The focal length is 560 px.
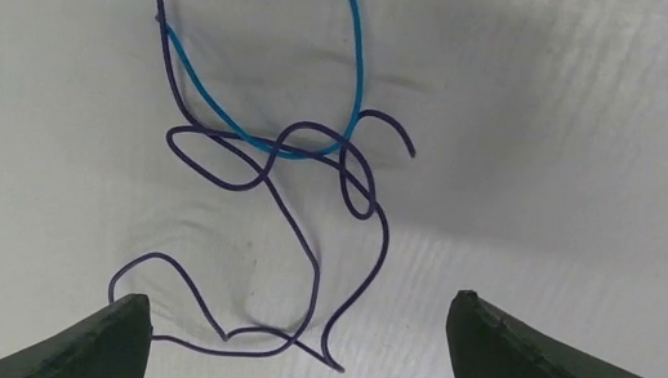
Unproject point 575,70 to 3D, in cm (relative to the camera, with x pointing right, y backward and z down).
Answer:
(6.4, -15.3, -3.1)

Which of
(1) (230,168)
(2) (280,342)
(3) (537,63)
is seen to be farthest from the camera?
(2) (280,342)

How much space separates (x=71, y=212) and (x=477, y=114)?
0.467ft

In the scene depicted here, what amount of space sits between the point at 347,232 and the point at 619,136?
8.2cm

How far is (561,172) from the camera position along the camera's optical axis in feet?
0.54

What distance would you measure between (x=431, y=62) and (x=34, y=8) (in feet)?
0.40

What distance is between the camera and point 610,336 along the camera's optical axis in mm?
180

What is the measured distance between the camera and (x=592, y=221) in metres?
0.17

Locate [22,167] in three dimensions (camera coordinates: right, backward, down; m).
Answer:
(-0.111, -0.192, -0.008)

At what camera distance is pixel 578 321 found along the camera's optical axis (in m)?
0.18

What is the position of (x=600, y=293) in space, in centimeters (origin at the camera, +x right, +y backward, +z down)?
(8.3, -17.5, 3.3)

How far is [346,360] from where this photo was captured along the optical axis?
0.20 m

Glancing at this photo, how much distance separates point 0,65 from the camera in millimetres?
179

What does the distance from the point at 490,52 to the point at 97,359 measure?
0.405 feet

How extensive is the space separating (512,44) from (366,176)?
0.05 metres

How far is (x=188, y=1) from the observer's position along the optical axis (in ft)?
0.53

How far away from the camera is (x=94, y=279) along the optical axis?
0.20m

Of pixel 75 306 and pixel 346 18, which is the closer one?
pixel 346 18

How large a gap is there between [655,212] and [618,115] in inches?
1.24

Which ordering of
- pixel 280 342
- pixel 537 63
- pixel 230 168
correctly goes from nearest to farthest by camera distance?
pixel 537 63
pixel 230 168
pixel 280 342

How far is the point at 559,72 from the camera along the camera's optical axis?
0.15 metres
